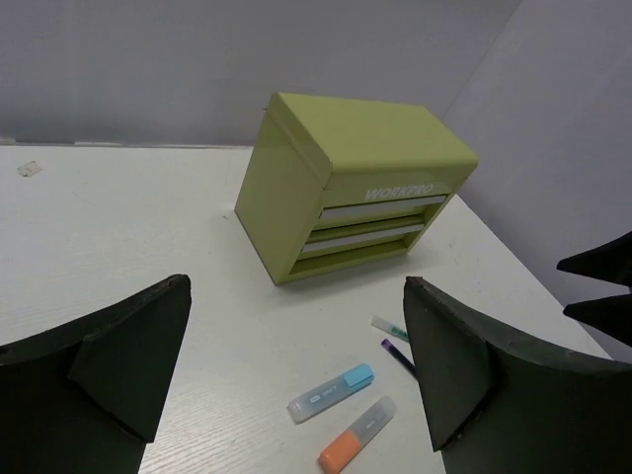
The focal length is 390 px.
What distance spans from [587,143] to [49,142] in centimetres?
93.9

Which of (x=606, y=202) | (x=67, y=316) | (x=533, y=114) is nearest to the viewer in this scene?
(x=67, y=316)

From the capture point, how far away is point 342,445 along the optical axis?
40.0 centimetres

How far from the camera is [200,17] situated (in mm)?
547

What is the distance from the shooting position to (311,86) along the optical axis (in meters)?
0.73

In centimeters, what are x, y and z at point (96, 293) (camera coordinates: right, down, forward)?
(-23.8, 5.9, 43.1)

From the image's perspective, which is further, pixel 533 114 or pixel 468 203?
pixel 468 203

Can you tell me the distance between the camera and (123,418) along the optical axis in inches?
3.87

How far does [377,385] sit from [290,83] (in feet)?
1.73

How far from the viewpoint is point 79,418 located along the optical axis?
0.261 feet

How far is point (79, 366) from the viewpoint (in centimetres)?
7.9

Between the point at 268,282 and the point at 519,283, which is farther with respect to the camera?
the point at 519,283

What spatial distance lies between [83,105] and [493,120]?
818mm

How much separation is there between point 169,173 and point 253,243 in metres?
0.18

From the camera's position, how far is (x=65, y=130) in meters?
0.58

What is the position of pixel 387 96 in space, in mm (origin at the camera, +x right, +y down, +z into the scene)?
(171, -312, 834)

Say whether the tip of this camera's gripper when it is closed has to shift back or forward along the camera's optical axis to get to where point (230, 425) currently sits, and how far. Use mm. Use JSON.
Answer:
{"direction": "forward", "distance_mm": 240}

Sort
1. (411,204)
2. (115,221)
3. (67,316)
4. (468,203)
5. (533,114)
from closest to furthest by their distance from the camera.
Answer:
1. (67,316)
2. (115,221)
3. (411,204)
4. (533,114)
5. (468,203)

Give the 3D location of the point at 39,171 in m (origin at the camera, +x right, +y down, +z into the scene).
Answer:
(-0.361, -0.093, 0.516)

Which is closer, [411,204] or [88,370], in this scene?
[88,370]

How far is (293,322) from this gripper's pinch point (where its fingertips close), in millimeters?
364

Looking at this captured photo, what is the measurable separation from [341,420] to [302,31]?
584mm

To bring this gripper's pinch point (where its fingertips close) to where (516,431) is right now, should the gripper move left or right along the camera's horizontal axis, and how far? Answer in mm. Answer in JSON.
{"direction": "right", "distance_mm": 42}

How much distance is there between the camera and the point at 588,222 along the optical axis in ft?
2.44

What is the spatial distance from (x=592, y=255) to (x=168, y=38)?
62.5 centimetres

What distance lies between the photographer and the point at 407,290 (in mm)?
144

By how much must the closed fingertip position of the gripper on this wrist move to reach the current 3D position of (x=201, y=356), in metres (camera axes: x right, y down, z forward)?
(-0.112, 0.112, 0.278)
